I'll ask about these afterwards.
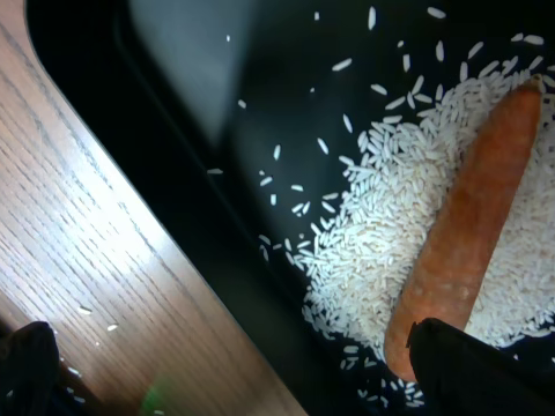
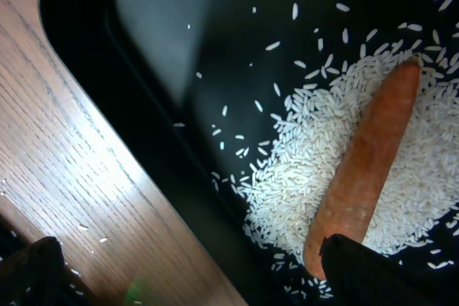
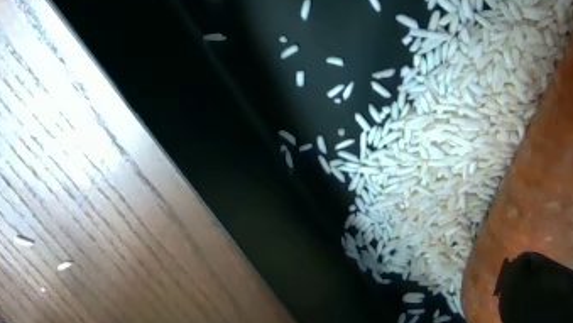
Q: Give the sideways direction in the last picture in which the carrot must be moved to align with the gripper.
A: left
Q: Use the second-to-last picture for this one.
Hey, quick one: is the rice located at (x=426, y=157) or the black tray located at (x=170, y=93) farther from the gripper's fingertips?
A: rice
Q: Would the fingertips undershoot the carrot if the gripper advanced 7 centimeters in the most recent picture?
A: No
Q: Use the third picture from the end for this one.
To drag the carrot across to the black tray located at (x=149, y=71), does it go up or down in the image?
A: up
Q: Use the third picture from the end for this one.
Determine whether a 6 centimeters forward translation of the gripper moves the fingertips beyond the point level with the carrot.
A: Yes
